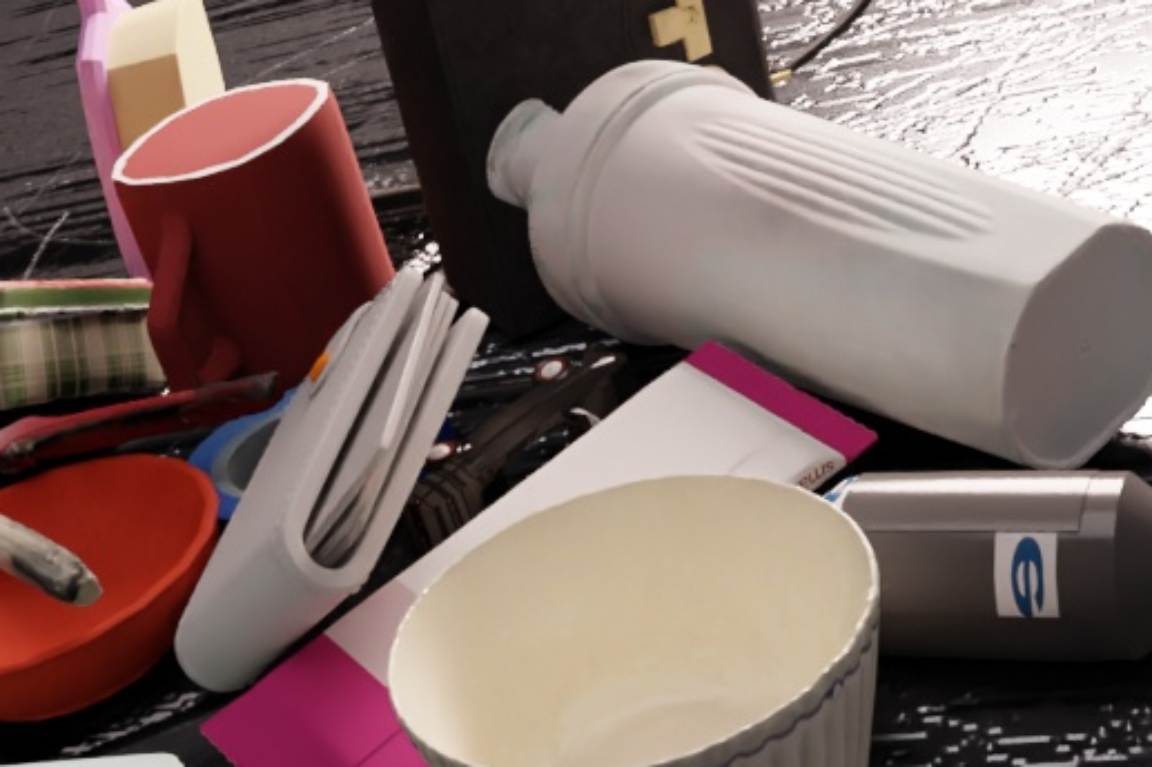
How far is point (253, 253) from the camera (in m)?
0.725
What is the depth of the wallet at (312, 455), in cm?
58.9
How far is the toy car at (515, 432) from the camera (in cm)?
62.2
